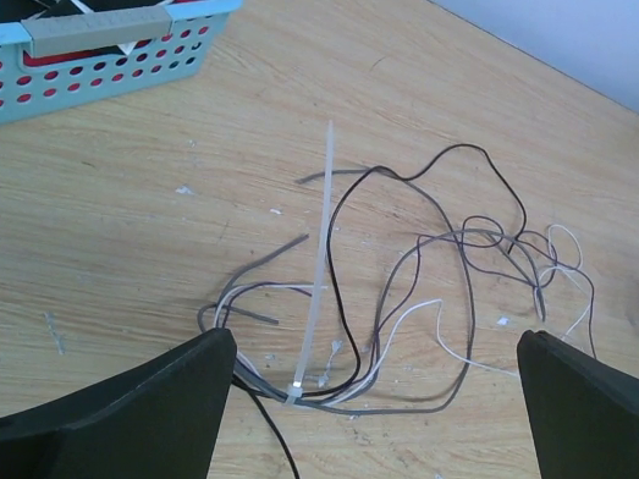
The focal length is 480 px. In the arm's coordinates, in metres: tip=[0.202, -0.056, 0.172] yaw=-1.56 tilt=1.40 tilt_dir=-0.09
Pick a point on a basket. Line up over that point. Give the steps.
Basket: at (104, 78)
Going straight down, the gripper lands at: (215, 438)
Offset right in the picture ≈ -0.112 m
Offset up in the picture ≈ 0.209 m
Picture right, in the arm's axes = (cos(yaw), sin(yaw)) = (cos(-1.56), sin(-1.56)) = (0.011, -1.000)
Picture up, in the arm's axes = (-sin(yaw), cos(yaw)) = (1.000, 0.011)
Move = offset right × picture right + offset up × picture up = -0.112 × (0.011, -1.000) + 0.209 × (1.000, 0.011) = (0.208, 0.114) m
Target = tip + move = (0.202, -0.056) + (0.208, 0.114) = (0.410, 0.058) m
Distance to move = √(0.208² + 0.114²) = 0.237 m
Lined up before the move (within 0.02 m)? 0.237 ≥ 0.02, so no
